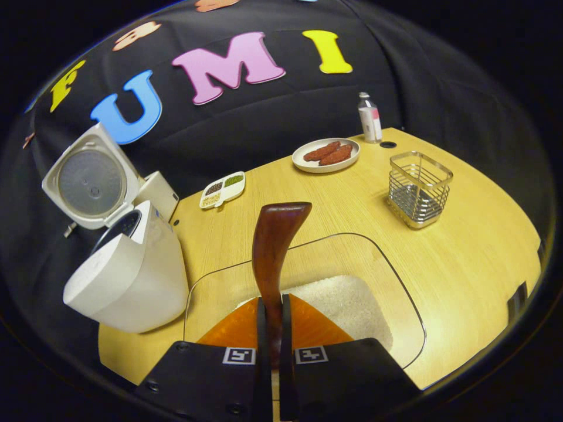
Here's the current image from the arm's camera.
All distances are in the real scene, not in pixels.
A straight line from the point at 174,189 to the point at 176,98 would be 44.6 centimetres long.
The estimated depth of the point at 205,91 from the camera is 52.0 centimetres.
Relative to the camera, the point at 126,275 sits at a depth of 15.2 centimetres.
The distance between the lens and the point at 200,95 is 52.4 centimetres.
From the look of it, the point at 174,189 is 73.6 centimetres from the camera.
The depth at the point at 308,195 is 43.0 centimetres.
